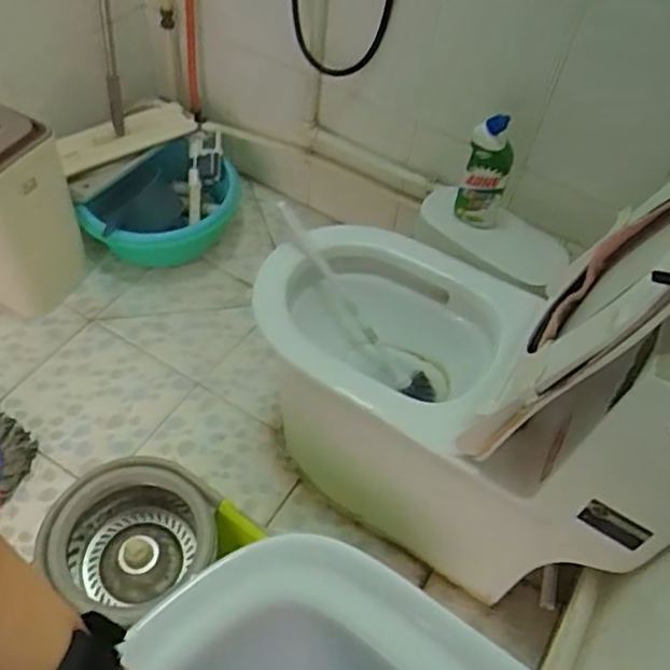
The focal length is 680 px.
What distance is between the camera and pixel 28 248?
1.30 metres

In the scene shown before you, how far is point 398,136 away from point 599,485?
2.912 feet

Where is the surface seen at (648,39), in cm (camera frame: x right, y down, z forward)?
(52.2, -49.2, 113.5)

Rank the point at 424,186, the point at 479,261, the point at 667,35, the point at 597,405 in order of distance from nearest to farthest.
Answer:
1. the point at 597,405
2. the point at 667,35
3. the point at 479,261
4. the point at 424,186

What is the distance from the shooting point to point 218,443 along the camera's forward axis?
1.31 meters

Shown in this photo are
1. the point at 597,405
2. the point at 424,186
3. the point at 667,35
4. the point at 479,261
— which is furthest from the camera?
the point at 424,186

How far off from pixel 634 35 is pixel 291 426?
35.82 inches

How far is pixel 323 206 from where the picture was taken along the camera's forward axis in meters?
1.66

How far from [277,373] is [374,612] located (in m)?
1.01

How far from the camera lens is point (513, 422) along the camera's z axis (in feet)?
2.66

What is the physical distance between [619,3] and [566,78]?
16.4cm

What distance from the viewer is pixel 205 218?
1.54 meters

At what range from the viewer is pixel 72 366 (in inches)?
54.32

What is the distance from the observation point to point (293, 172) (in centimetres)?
164.6

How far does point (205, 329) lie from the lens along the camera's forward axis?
1.48m

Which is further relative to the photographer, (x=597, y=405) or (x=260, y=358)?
(x=260, y=358)

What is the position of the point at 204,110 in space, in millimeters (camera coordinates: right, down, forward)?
(-315, -540, 1641)

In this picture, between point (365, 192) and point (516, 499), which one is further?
point (365, 192)

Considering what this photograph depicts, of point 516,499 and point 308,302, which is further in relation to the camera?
point 308,302

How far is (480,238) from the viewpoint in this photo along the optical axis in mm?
1358

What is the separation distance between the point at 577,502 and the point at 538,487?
51 millimetres

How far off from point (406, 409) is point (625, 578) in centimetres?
36.2

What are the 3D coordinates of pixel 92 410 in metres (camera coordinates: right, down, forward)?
(-0.476, 0.149, 1.336)
